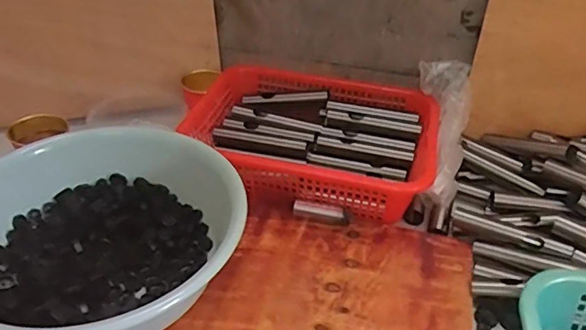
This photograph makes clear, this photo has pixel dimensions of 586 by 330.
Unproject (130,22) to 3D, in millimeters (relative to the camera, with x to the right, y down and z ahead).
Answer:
(-260, -229, 865)

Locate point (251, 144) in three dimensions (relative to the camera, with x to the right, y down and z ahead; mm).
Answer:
(-58, -29, 768)

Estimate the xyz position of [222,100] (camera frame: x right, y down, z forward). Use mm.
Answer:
(-106, -98, 818)

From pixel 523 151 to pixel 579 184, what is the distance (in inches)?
3.89

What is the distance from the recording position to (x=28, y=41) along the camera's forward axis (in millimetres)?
773

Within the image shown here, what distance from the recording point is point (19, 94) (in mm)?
865

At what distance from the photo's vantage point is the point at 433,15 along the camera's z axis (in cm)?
74.5

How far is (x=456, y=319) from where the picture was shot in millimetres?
579

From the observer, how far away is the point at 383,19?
763 millimetres

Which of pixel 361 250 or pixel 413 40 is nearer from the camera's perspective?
pixel 361 250

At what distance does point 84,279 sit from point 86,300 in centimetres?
2.3

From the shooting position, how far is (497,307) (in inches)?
23.65

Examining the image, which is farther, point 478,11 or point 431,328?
point 478,11

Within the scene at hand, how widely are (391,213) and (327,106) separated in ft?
0.677

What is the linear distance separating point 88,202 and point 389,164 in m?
0.399

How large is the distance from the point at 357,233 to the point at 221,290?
0.184 meters

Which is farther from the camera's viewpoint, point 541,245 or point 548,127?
point 548,127

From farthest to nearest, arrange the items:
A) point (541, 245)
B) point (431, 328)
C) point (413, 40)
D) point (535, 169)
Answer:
point (413, 40) > point (535, 169) > point (541, 245) > point (431, 328)

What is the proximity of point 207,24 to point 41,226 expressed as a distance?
0.448 m

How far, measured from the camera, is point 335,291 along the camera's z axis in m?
0.610

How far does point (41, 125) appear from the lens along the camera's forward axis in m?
0.718

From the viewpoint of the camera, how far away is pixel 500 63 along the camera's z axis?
72.9 cm

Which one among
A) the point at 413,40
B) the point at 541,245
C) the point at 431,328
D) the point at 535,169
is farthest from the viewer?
the point at 413,40
